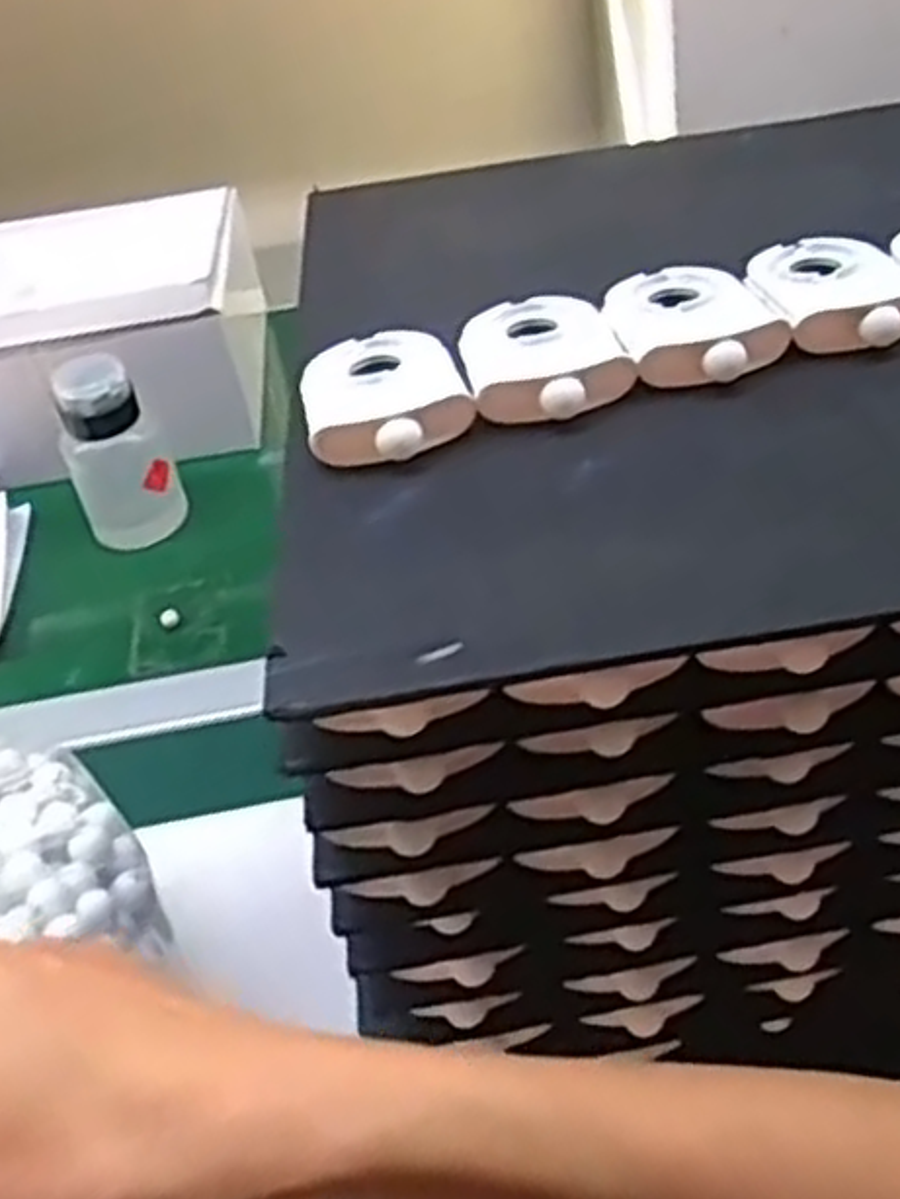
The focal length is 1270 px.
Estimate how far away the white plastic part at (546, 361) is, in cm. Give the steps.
Opposite edges: (461, 360), (632, 361)
Physical span ≈ 6.5 cm
Span in the image = sqrt((632 - 461)^2 + (361 - 360)^2) = 171 px
Distance from the camera = focal length * physical span / span in the image = 1270 * 6.5 / 171 = 48.3 cm
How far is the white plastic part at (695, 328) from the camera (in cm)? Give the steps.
Opposite edges: (607, 324), (787, 324)
Physical span ≈ 6.9 cm
Span in the image = 787 - 607 = 180 px
Distance from the camera = focal length * physical span / span in the image = 1270 * 6.9 / 180 = 48.7 cm
